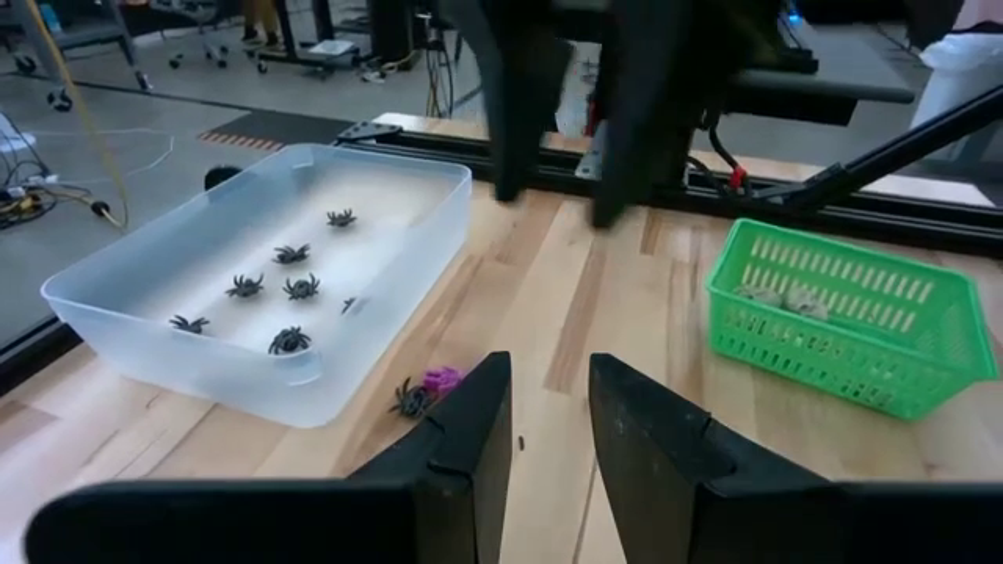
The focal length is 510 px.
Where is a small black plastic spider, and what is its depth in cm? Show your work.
Position in the image: (290, 339)
Edge pixels: (270, 345), (306, 335)
Apparent size = sqrt((306 - 270)**2 + (345 - 335)**2) = 37 px
Actual size ~ 2.4 cm
Depth = focal length * actual size / apparent size = 510 * 2.4 / 37 = 33.1 cm
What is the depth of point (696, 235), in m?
0.483
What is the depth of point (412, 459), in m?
0.062
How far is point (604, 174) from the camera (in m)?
0.165
